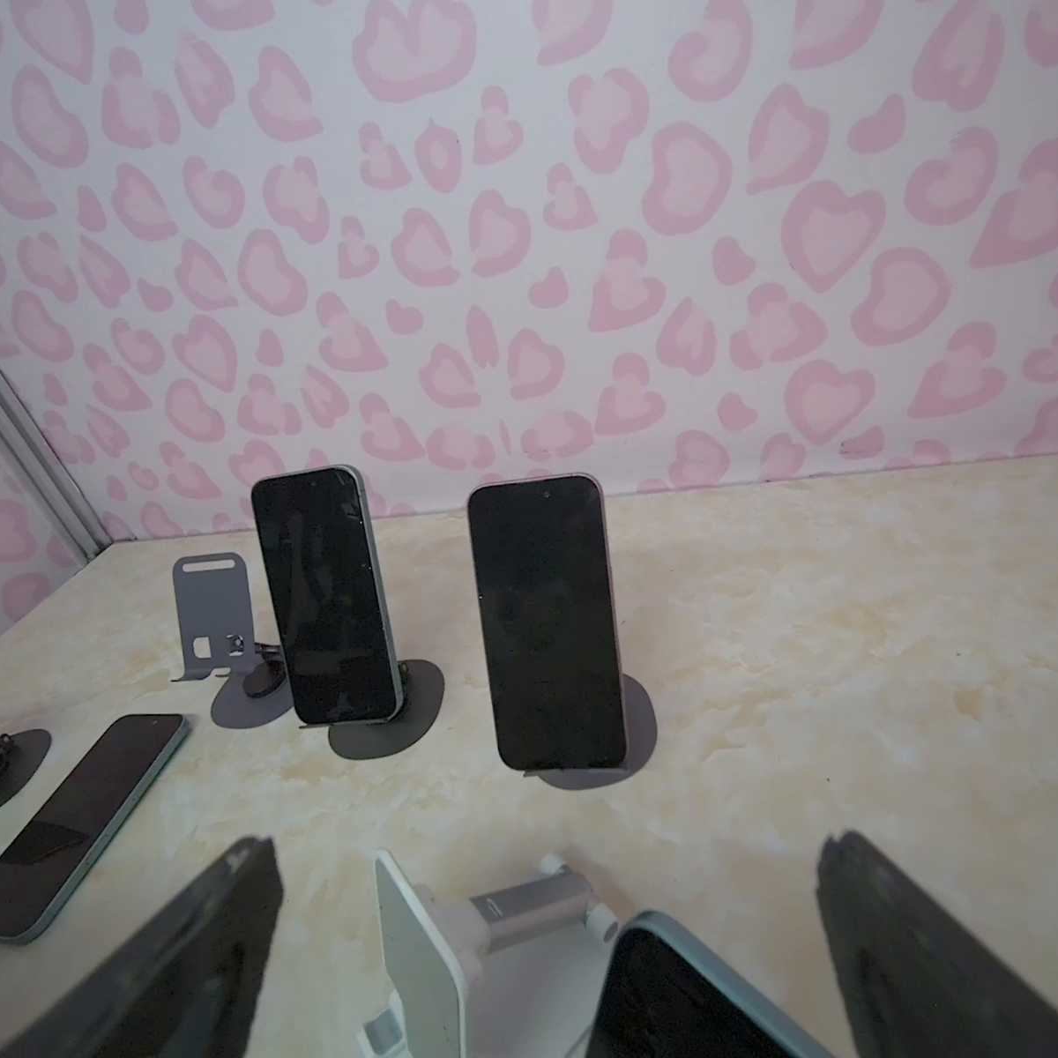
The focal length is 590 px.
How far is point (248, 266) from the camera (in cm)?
57.1
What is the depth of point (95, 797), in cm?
40.2
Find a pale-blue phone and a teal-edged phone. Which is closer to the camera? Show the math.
Pale-blue phone: pixel (692, 999), depth ≈ 13.7 cm
Teal-edged phone: pixel (329, 596), depth ≈ 35.5 cm
Compare the depths: 13.7 < 35.5
Answer: pale-blue phone
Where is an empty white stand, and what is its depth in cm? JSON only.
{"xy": [421, 953], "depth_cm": 20.6}
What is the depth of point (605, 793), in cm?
33.3
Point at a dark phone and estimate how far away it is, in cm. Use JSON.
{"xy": [549, 622], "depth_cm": 30.5}
